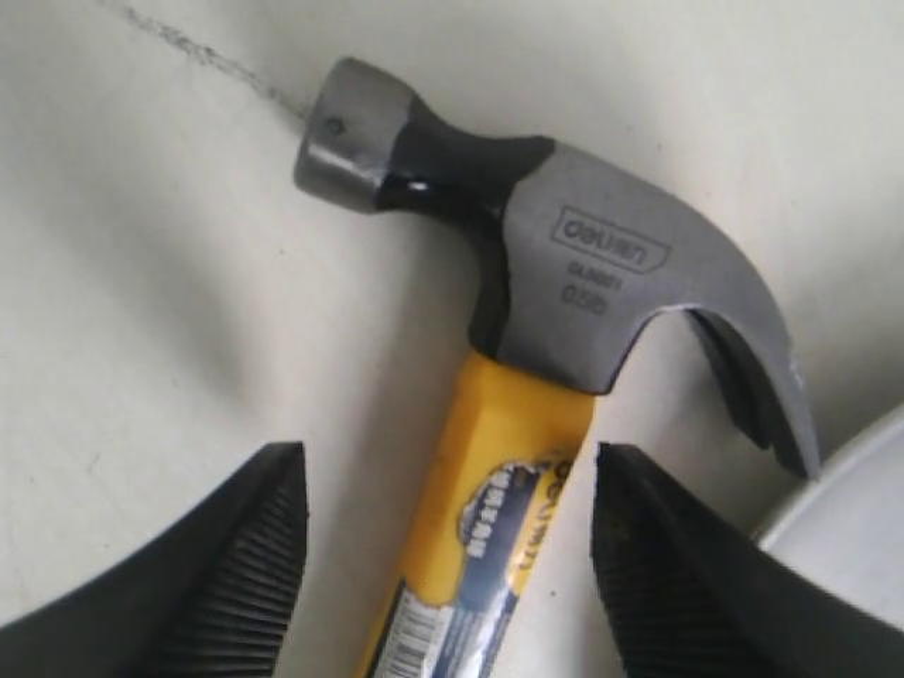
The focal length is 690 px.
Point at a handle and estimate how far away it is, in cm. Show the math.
Pixel: (516, 427)
Endpoints: (415, 515), (535, 557)
Size in pixels = √((535 − 415)² + (557 − 515)²) = 127 px
Physical size ≈ 2.3 cm
Depth = focal length × physical size ÷ size in pixels = 690 × 2.3 ÷ 127 = 12.5 cm
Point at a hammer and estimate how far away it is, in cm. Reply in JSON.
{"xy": [588, 250], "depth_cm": 11.4}
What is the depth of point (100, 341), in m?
0.124
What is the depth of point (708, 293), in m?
0.118
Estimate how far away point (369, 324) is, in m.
0.131
